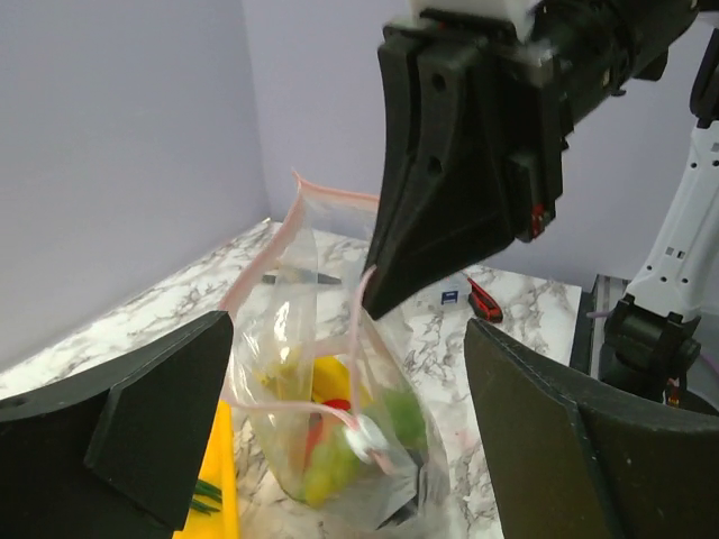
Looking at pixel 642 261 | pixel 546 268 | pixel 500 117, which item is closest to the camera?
pixel 500 117

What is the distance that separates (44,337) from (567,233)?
888 mm

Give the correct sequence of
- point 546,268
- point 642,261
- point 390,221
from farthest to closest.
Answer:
point 546,268 > point 642,261 > point 390,221

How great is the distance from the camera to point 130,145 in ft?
2.386

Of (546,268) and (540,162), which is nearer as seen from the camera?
(540,162)

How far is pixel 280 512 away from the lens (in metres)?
0.435

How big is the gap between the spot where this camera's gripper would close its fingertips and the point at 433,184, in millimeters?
74

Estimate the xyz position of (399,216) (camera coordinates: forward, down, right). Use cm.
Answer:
(19.7, -2.6, 1.6)

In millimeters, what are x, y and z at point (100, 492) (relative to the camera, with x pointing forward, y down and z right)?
(78, 39, -47)

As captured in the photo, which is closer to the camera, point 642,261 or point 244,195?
point 642,261

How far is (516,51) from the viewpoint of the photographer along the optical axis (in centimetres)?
15.3

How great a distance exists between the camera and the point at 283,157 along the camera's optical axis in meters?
1.006

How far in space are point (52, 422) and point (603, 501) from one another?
3.29 inches

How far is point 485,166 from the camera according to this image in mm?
187

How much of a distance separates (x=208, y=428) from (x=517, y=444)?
0.088m

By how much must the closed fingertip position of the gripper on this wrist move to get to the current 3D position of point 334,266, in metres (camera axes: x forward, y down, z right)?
(0.713, -0.035, -0.049)

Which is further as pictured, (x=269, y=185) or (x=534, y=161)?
(x=269, y=185)

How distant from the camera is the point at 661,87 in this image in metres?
0.639

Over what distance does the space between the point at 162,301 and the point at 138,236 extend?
0.409 feet

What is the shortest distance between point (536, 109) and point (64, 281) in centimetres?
74.0

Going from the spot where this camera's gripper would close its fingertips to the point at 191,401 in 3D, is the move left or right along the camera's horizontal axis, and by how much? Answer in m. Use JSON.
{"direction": "left", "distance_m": 0.040}

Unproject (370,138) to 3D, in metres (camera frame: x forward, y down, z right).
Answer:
(0.890, -0.276, 0.015)

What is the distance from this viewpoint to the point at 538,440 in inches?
3.43

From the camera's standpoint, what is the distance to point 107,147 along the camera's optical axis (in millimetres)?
691

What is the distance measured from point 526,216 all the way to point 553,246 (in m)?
0.680

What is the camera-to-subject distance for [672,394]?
0.519 m

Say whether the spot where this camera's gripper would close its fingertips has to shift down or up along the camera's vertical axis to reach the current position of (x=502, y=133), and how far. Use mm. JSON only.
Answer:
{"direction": "up", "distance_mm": 76}
